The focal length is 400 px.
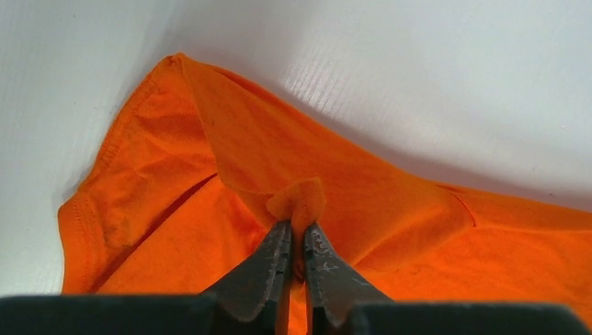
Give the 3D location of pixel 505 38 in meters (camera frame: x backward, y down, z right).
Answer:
(-0.250, -0.082, 0.133)

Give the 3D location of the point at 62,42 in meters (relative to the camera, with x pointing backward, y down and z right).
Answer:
(-0.224, -0.070, -0.130)

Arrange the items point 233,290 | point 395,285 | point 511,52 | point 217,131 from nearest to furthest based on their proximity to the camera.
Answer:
point 233,290
point 217,131
point 511,52
point 395,285

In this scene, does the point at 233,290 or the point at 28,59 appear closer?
the point at 233,290

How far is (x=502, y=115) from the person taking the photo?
0.267m

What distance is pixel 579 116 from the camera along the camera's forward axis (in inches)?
10.80

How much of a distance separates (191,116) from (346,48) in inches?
4.04

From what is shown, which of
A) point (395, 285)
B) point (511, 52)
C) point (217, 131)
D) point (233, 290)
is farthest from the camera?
point (395, 285)

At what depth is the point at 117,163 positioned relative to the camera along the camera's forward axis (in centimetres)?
24.5

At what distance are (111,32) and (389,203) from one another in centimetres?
18.9

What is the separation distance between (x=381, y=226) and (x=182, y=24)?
0.165 meters

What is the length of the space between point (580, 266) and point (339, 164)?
244 millimetres

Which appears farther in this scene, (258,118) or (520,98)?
(520,98)

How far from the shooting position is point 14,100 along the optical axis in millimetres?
231

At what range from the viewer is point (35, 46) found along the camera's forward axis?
0.223 meters

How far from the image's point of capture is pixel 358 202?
233 mm

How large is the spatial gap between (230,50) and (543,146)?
22.8cm

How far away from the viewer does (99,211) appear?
25.2 centimetres

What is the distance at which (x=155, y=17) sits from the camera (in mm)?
225

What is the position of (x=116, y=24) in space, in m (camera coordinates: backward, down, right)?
(-0.223, -0.080, -0.100)

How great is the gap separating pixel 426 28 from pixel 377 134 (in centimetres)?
7.1

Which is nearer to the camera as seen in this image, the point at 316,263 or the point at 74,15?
the point at 316,263

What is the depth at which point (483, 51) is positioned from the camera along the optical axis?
0.251 metres
